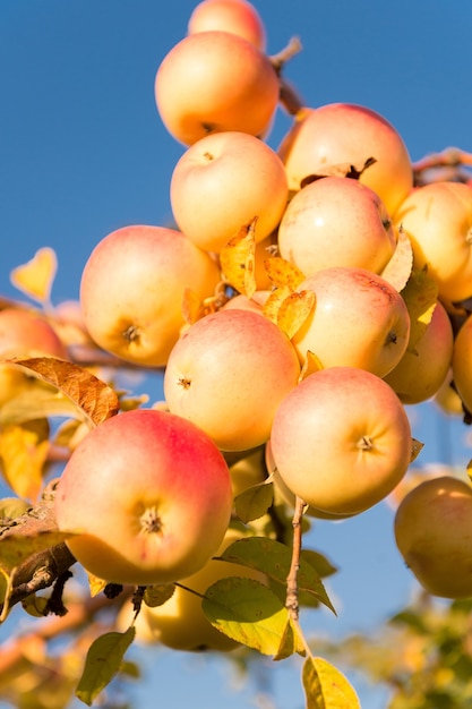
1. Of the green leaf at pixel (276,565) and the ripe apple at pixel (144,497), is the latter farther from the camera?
nope
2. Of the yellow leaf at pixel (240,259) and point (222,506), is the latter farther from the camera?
nope
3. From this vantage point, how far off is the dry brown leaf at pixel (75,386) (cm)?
52.4
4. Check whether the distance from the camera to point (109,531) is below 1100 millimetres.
yep
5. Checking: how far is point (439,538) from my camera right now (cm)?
61.4
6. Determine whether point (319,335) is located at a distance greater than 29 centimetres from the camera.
yep
